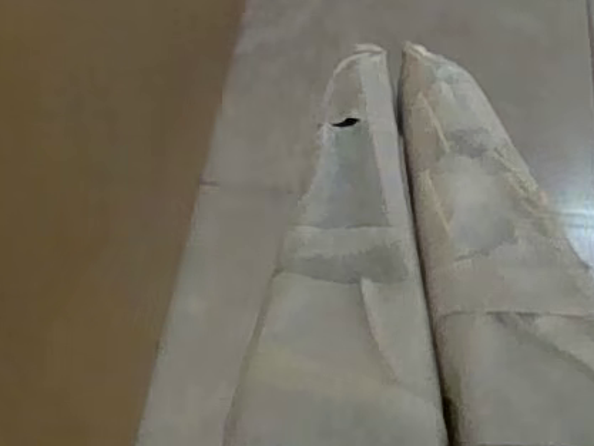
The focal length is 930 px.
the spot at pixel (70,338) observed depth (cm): 58.5
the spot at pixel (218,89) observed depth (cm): 96.1
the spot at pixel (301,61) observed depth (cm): 101.5
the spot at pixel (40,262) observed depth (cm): 51.9
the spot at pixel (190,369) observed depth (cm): 81.9
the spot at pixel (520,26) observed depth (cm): 103.8
